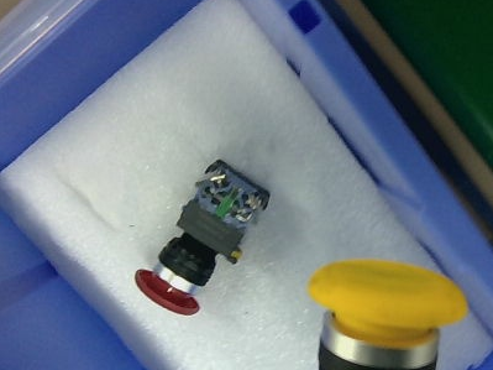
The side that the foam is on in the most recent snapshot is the left.
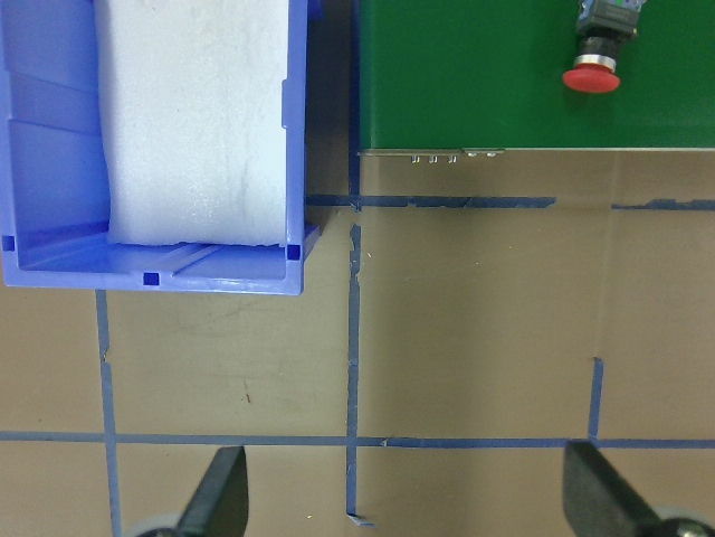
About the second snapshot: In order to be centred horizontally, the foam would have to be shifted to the right.
